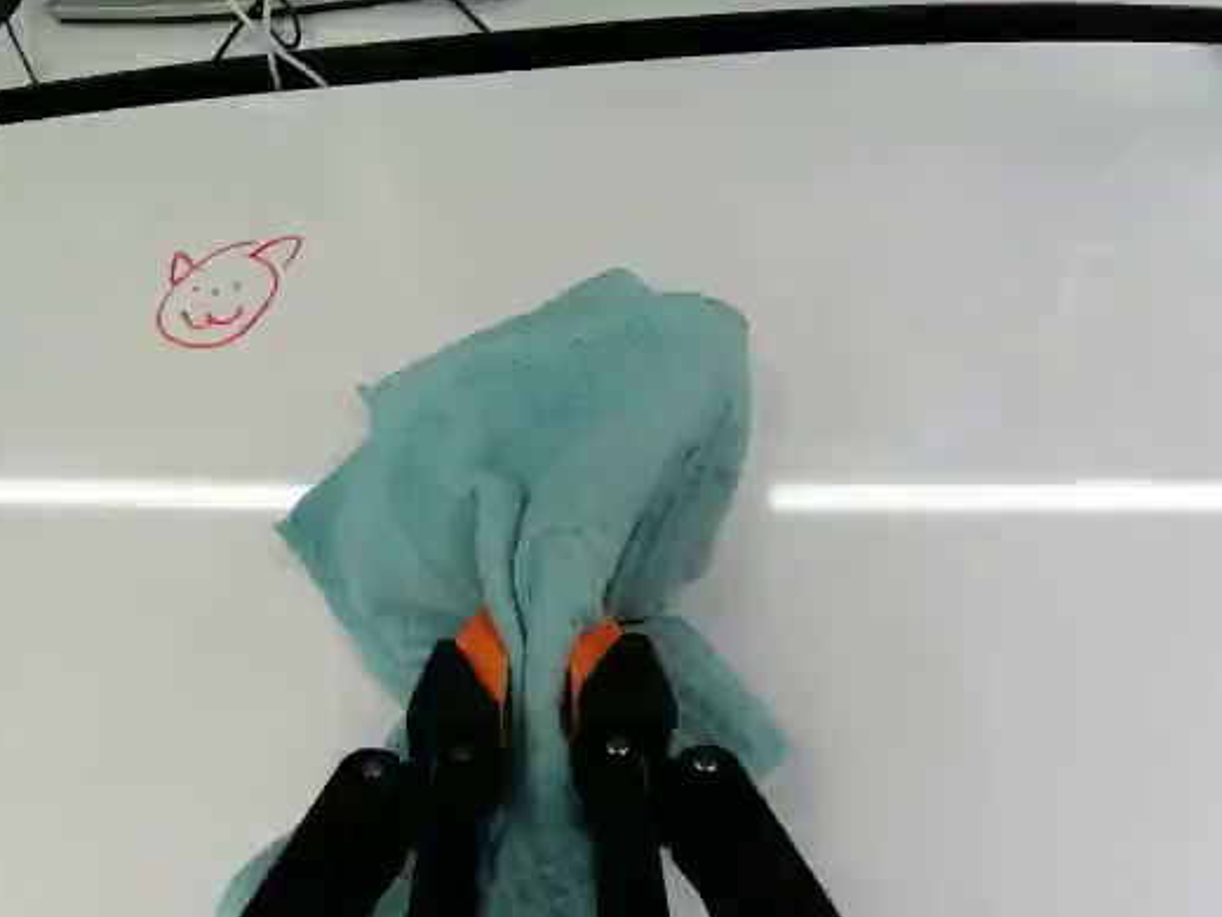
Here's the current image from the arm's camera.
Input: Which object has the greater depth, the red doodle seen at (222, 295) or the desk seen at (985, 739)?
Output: For the red doodle seen at (222, 295) versus the desk seen at (985, 739), the deeper object is the red doodle.
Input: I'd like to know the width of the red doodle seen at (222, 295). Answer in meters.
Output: The real-world width of the red doodle seen at (222, 295) is close to 0.064 meters.
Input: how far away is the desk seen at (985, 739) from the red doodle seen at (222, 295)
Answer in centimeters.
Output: A string stretched from the red doodle seen at (222, 295) to the desk seen at (985, 739) would measure 37.4 centimeters.
